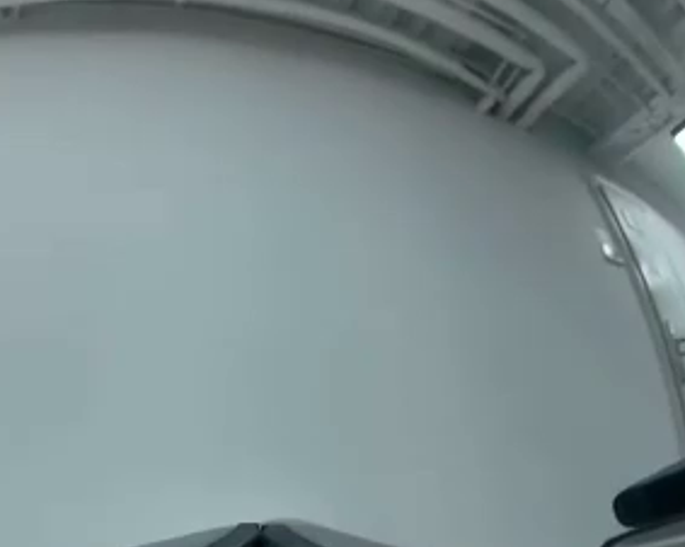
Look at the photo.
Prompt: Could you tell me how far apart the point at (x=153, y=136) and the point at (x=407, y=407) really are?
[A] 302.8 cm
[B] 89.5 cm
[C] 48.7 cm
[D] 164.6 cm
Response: [B] 89.5 cm

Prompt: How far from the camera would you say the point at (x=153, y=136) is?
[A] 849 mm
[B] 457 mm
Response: [A] 849 mm

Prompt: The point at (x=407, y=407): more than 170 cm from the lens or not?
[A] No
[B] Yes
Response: [A] No

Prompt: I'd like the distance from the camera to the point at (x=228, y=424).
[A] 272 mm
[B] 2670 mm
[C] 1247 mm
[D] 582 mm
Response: [D] 582 mm

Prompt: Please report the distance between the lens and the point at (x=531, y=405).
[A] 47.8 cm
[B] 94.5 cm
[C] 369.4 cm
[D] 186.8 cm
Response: [B] 94.5 cm

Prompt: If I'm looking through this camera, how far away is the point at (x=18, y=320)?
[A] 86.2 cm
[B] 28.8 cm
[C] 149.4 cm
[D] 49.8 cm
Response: [D] 49.8 cm

